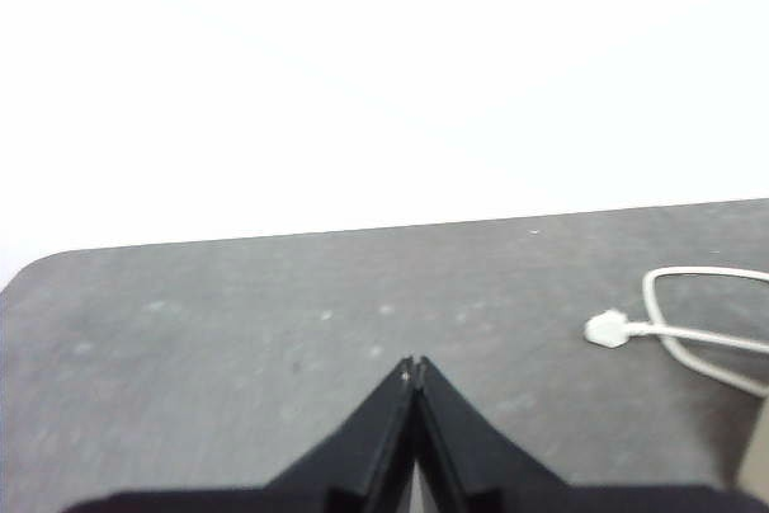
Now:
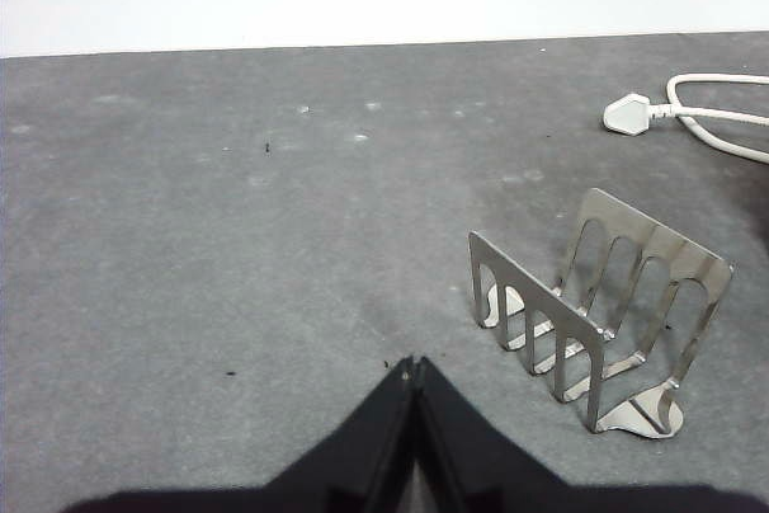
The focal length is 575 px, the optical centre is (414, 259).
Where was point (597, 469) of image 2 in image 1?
out of view
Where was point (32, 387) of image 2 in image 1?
out of view
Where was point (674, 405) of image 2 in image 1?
out of view
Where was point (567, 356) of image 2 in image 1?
out of view
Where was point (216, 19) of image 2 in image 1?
[248, 213]
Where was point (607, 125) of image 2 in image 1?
[589, 335]
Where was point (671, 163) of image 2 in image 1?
[645, 383]
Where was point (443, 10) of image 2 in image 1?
[446, 198]
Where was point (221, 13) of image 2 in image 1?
[253, 208]
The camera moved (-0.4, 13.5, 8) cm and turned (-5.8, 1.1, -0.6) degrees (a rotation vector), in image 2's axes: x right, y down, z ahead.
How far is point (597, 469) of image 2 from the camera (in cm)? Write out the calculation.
Match in image 1: out of view, so can't triangulate
Depth ~ 23.2 cm
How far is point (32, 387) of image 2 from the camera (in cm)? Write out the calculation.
Match in image 1: out of view, so can't triangulate
Depth ~ 26.2 cm
